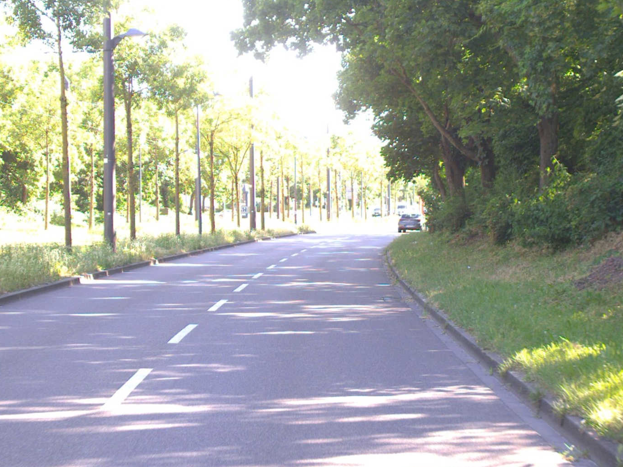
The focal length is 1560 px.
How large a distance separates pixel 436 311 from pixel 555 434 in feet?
43.1

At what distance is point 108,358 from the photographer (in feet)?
52.4

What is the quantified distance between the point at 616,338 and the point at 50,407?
540cm

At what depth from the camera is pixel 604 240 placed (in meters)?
23.4

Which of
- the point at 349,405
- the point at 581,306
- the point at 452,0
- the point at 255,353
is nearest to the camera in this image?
the point at 349,405

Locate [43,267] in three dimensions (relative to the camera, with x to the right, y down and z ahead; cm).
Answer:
(-497, 62, 2883)

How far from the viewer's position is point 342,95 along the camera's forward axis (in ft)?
215

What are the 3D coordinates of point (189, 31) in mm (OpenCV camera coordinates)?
(-3674, -6055, 46956)

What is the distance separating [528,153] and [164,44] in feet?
38.5

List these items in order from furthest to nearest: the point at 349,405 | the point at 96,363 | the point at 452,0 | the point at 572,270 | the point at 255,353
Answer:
the point at 452,0 > the point at 572,270 > the point at 255,353 > the point at 96,363 > the point at 349,405

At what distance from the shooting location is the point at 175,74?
160ft

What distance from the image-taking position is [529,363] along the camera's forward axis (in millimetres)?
13701

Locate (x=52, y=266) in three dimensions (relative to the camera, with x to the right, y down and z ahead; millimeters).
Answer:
(-4845, 617, 29031)

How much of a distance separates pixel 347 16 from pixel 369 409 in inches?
951

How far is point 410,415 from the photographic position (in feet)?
38.9

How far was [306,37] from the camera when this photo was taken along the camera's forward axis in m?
38.2

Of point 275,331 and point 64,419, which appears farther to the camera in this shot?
point 275,331

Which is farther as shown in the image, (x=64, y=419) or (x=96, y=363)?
(x=96, y=363)

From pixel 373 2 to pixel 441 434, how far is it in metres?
22.2

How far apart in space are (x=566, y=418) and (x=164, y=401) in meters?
3.37

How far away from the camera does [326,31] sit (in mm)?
37085

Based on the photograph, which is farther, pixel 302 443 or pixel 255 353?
pixel 255 353

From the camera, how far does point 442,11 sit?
97.9 feet
